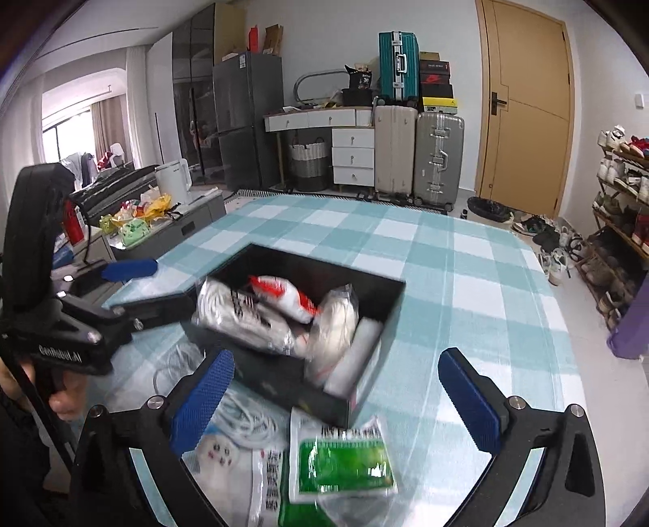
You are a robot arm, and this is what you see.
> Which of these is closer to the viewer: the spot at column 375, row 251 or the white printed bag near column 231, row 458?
white printed bag near column 231, row 458
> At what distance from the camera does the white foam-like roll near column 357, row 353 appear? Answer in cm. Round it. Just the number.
19
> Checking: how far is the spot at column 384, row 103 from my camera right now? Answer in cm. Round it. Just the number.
147
